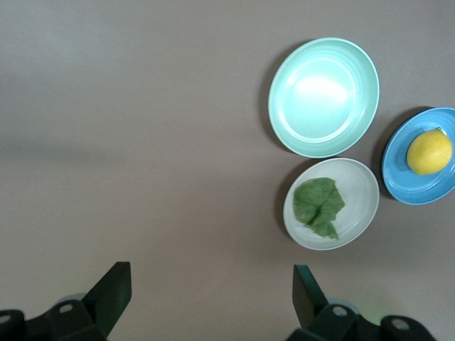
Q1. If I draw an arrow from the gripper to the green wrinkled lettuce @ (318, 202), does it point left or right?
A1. Right.

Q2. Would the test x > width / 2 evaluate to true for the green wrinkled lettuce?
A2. Yes.

